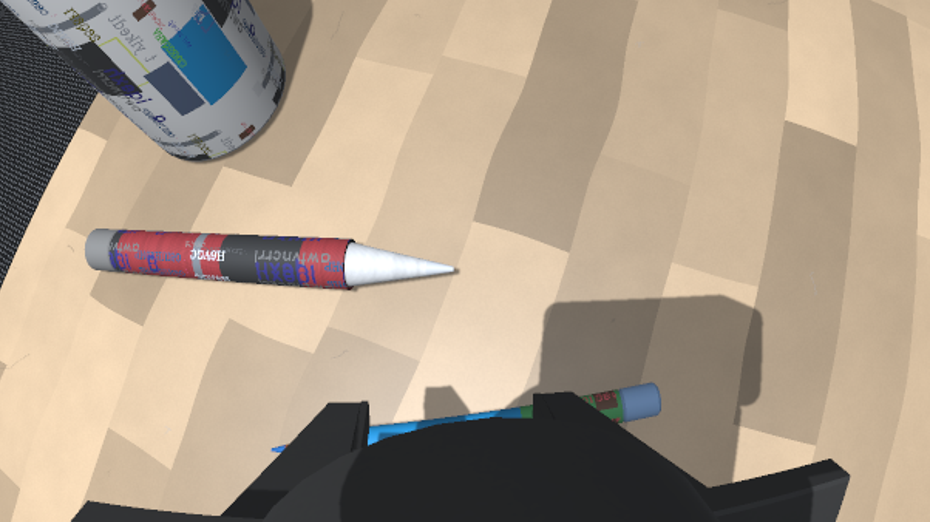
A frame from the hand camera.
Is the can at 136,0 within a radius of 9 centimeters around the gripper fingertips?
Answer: no
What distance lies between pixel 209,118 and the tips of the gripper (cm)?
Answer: 14 centimeters
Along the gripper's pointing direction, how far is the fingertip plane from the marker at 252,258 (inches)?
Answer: 3 inches
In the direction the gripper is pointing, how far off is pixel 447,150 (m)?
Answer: 0.10 meters
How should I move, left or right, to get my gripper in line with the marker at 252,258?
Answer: left
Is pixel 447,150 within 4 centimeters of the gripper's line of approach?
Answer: no
